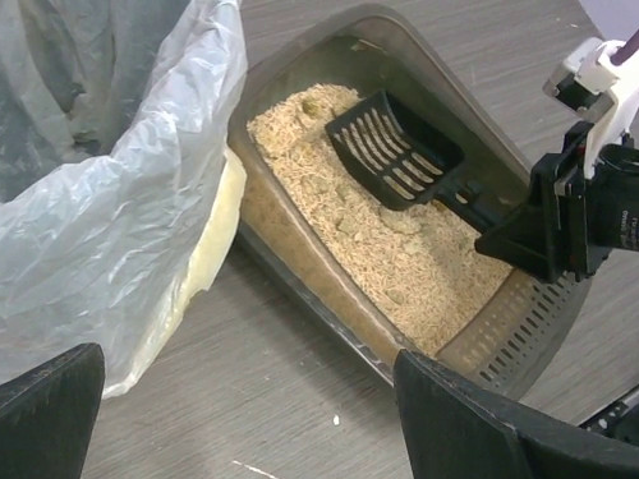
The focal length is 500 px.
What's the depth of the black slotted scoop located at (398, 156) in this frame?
49.3 cm
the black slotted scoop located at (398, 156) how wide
11.9 cm
